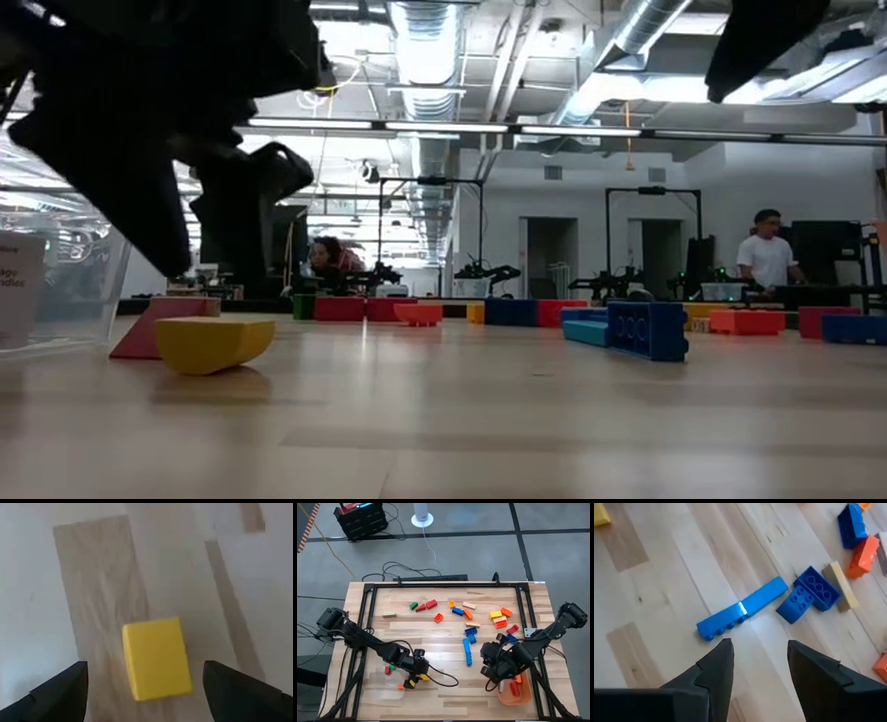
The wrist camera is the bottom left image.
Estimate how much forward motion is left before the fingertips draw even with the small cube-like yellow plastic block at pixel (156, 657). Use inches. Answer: Still 0.8in.
